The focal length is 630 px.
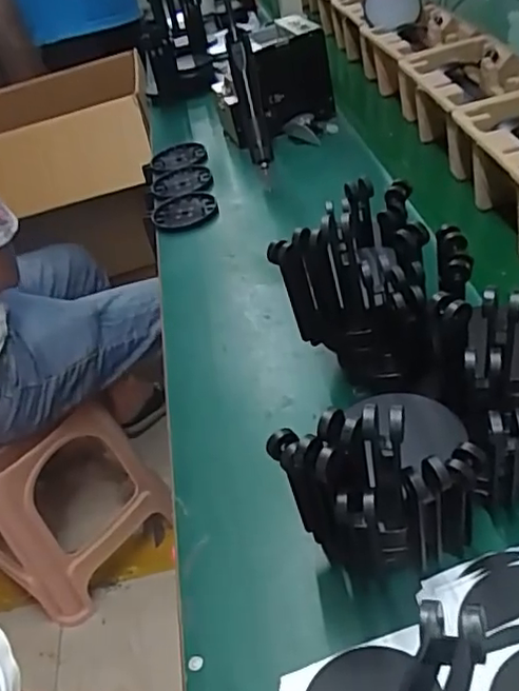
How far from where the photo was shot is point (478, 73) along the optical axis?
3.091ft

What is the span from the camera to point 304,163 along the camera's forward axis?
1.019 m

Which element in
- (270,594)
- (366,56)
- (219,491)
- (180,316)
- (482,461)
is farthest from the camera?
(366,56)

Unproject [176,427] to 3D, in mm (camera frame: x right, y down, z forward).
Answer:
(-81, 80, 613)

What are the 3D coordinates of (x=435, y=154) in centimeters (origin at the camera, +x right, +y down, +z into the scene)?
(25.6, -28.0, 94.1)

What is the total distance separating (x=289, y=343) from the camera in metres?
0.672

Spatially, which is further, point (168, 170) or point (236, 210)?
point (168, 170)

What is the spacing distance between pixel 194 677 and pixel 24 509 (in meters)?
0.802

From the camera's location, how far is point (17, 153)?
4.492ft

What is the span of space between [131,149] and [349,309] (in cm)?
84.7

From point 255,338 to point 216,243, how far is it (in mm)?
239

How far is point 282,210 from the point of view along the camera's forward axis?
0.897 metres

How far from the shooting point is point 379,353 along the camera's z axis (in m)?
0.583

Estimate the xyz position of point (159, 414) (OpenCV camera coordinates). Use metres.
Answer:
(-0.256, 0.178, 1.602)

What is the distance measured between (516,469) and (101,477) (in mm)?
1281

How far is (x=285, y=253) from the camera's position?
0.519 m

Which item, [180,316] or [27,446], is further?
[27,446]

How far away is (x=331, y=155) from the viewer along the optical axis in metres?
1.012

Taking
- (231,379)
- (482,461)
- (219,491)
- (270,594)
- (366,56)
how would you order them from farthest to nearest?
(366,56)
(231,379)
(219,491)
(270,594)
(482,461)

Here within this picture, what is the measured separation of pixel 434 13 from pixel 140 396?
1108mm

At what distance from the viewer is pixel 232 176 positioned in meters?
1.030

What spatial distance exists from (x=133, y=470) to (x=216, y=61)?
89.9 cm
